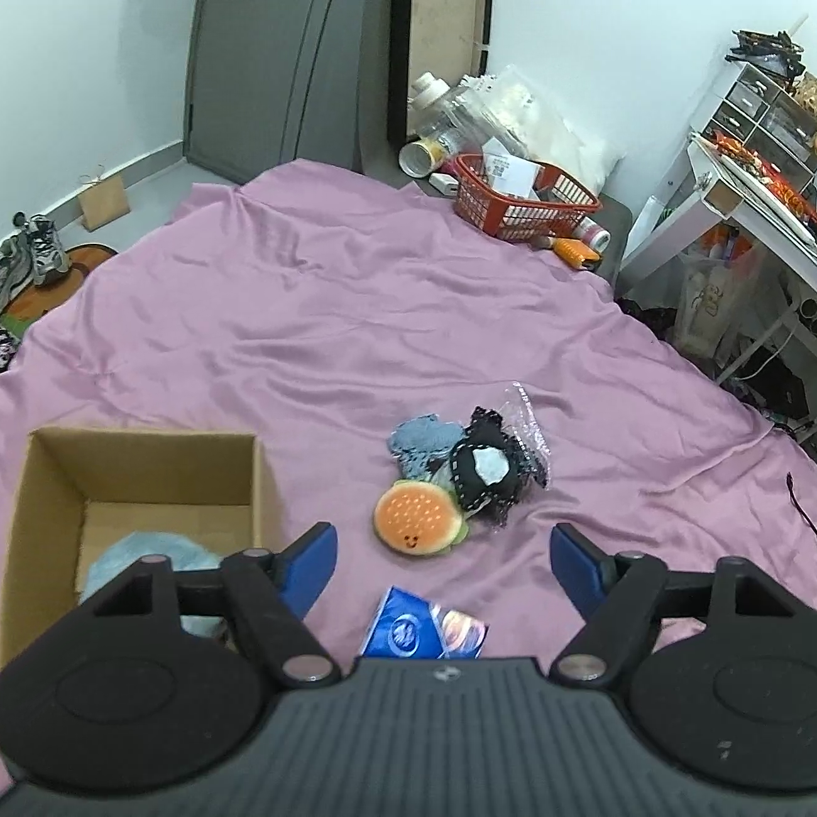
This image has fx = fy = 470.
Question: Can the hand, opened 10 cm, get around the burger plush?
A. Yes B. No
Answer: A.

Question: Of the cardboard box and the purple bedsheet, which lies nearer to the camera?
A. the purple bedsheet B. the cardboard box
Answer: B.

Question: What is the distance between the camera and the burger plush?
A. 53.6 cm B. 30.4 cm
Answer: B.

Question: Please tell me whether the blue-grey cloth or the red basket is farther from the camera.
A. the red basket B. the blue-grey cloth
Answer: A.

Question: Which has more distance from the camera: the cluttered white desk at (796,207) or the blue tissue pack?
A. the cluttered white desk B. the blue tissue pack
Answer: A.

